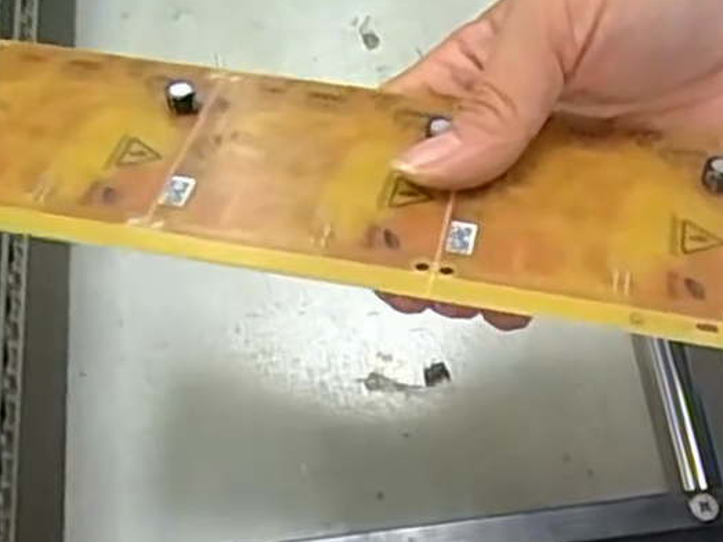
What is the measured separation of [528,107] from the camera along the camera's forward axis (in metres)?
0.246

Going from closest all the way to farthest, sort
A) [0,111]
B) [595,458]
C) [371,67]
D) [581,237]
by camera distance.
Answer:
[581,237], [0,111], [595,458], [371,67]

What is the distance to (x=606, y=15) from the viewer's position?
0.797 ft

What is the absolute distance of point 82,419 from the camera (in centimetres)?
40.9

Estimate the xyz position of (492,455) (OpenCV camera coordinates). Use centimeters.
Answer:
(5.1, 7.1, 39.1)

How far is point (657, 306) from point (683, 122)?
0.212 ft

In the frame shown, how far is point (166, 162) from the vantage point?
0.860 ft

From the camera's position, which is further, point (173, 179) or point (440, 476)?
point (440, 476)

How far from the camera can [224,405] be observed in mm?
403

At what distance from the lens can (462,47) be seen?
27.9 cm

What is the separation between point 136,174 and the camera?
25.9 cm

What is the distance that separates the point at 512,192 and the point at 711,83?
2.41 inches

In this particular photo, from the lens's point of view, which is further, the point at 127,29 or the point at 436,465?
the point at 127,29

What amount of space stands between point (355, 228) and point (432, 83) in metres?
0.059

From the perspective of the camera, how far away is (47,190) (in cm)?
25.5

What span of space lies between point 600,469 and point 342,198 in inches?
7.32

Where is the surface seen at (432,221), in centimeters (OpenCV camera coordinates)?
(1.7, -1.2, 24.8)

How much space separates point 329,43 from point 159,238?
255 mm

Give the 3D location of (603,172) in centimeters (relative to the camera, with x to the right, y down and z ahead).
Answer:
(6.3, -2.6, 26.0)

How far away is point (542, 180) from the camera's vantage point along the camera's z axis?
25.8cm

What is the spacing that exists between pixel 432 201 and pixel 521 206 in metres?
0.022

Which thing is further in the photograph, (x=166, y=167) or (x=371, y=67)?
(x=371, y=67)

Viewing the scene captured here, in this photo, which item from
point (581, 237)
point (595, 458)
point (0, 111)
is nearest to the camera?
point (581, 237)
